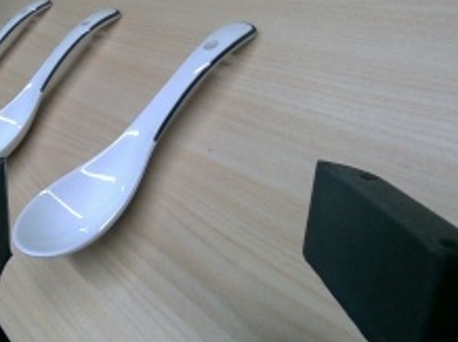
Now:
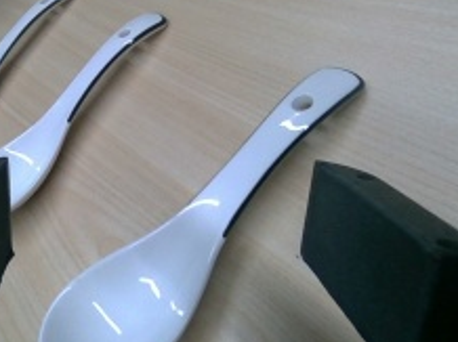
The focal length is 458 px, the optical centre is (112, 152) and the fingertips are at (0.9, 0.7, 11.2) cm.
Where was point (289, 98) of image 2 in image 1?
[202, 44]
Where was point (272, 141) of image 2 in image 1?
[187, 75]
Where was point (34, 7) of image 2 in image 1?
[15, 17]
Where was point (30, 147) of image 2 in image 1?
[10, 115]
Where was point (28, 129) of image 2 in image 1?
[7, 104]
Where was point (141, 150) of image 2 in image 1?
[98, 105]
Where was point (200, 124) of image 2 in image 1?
[142, 79]
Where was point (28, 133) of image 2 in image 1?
[7, 107]
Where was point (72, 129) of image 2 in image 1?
[45, 100]
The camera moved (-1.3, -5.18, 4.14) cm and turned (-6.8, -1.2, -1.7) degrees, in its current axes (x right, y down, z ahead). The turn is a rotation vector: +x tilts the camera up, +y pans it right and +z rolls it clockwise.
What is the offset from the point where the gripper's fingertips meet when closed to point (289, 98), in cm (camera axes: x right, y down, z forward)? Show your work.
In image 1: (202, 44)
Lens distortion: small
With the camera's turn undone = (202, 44) rotated by (6.8, 1.2, 1.7) degrees = (220, -13)
Disparity in y = -13 - 98 = -111 px
Pixels from centre = -13 - 152 = -165 px
Depth = (focal length * move down - pixels from centre * move ahead) / disparity = (458 * (-5.18) - (-165) * 4.14) / (-111) = (-2372.44 - (-683.1)) / (-111) = -1689.34 / (-111) = 15.2 cm
Right of the camera = (x - centre x) * depth / focal length = (289 - 112) * 15.2 / 458 = 5.9 cm
Down from the camera = (y - centre y) * depth / focal length = (98 - 152) * 15.2 / 458 = -1.8 cm
Offset = (right, down, depth) - fingertips = (5.9, -1.8, 15.2) - (0.9, 0.7, 11.2) = (5.0, -2.5, 4.0) cm
Would closing now pinch that exact spot? no
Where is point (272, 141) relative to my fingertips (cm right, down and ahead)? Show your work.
In image 1: (187, 75)
Lens distortion: small
With the camera's turn undone = (187, 75) rotated by (6.8, 1.2, 1.7) degrees = (202, 20)
Disparity in y = 20 - 141 = -121 px
Pixels from centre = 20 - 152 = -132 px
Depth = (focal length * move down - pixels from centre * move ahead) / disparity = (458 * (-5.18) - (-132) * 4.14) / (-121) = (-2372.44 - (-546.48)) / (-121) = -1825.96 / (-121) = 15.1 cm
Right of the camera = (x - centre x) * depth / focal length = (272 - 112) * 15.1 / 458 = 5.3 cm
Down from the camera = (y - centre y) * depth / focal length = (141 - 152) * 15.1 / 458 = -0.4 cm
Offset = (right, down, depth) - fingertips = (5.3, -0.4, 15.1) - (0.9, 0.7, 11.2) = (4.4, -1.1, 3.9) cm
Would closing now pinch that exact spot? no
